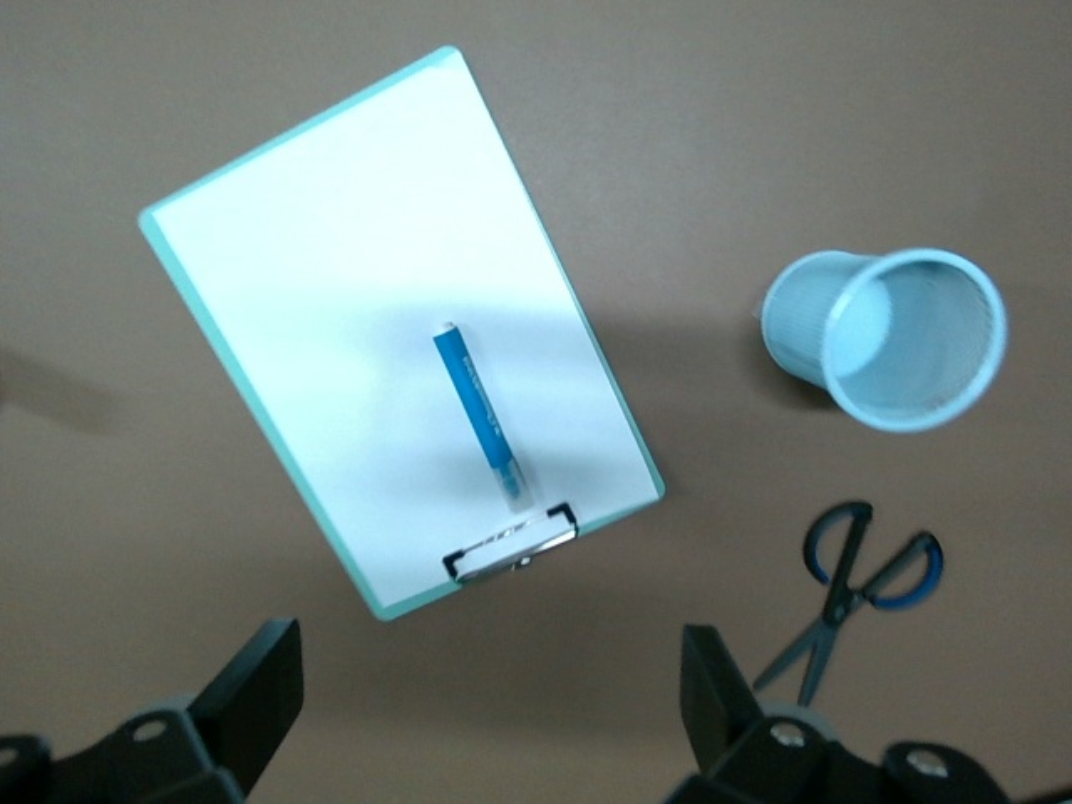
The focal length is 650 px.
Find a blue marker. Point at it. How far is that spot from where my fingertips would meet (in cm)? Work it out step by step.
Where the fingertips would meet: at (497, 640), depth ≈ 16.4 cm
Blue marker: at (448, 342), depth ≈ 39.8 cm
Ahead = object depth - fingertip depth = 39.8 - 16.4 = 23.4 cm
Right of the fingertips ≈ -4.6 cm
Down from the fingertips ≈ -9.8 cm
Total distance = sqrt(ahead^2 + right^2 + down^2) = sqrt(23.4^2 + (-4.6)^2 + (-9.8)^2) = 25.8 cm
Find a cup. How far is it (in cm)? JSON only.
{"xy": [901, 330], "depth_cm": 38.8}
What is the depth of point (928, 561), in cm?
44.5
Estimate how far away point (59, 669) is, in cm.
47.1
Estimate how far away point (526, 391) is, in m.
0.419
